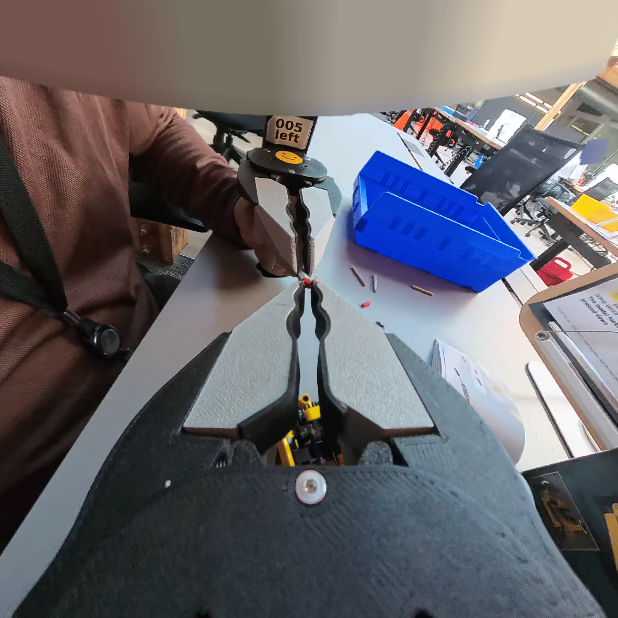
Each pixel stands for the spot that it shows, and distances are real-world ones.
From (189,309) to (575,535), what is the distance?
39.0 centimetres

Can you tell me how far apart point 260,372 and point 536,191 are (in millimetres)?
5830

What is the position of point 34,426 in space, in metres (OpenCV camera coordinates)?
(-0.205, 0.088, 0.193)

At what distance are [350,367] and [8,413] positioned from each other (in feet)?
0.793

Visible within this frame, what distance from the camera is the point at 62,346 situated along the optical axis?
8.30 inches

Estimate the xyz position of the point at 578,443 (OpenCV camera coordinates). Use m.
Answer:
(0.334, 0.167, 0.321)

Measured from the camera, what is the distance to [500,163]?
1470 mm

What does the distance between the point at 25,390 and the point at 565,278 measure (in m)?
3.553

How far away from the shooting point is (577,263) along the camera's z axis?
351.2 centimetres

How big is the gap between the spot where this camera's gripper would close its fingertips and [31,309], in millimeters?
203

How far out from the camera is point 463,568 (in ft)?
0.133

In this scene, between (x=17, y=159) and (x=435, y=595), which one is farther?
(x=17, y=159)

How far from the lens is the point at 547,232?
4127mm

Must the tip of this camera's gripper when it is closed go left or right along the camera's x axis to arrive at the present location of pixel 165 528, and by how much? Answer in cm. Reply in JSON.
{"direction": "left", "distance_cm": 2.4}

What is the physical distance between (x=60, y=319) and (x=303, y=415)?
0.209m

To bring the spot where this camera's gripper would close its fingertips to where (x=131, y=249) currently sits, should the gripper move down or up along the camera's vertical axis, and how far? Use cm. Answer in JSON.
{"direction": "up", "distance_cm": 5.5}

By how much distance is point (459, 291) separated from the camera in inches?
18.81

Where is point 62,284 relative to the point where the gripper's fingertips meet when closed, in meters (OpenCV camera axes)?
(-0.206, -0.007, 0.064)

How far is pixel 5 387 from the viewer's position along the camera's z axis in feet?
0.572

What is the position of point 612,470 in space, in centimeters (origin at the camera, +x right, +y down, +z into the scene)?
(23.7, 12.6, 20.3)

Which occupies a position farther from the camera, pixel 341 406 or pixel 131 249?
pixel 131 249

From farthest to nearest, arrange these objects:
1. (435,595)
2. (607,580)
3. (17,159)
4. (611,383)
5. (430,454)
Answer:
1. (611,383)
2. (607,580)
3. (17,159)
4. (430,454)
5. (435,595)

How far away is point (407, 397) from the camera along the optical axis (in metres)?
0.072

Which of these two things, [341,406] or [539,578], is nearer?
[539,578]

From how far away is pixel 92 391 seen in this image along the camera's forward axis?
0.769ft

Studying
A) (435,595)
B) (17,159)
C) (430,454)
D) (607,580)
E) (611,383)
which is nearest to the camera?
(435,595)
